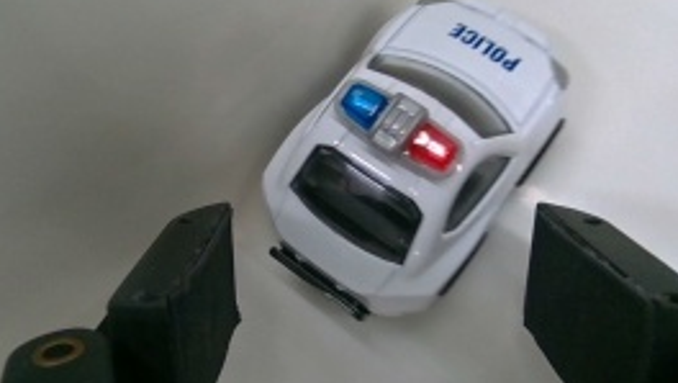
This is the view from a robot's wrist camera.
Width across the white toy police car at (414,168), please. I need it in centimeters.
4 centimeters.
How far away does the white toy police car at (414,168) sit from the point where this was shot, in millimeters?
89 millimeters.
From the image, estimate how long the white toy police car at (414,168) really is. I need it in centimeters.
6 centimeters.
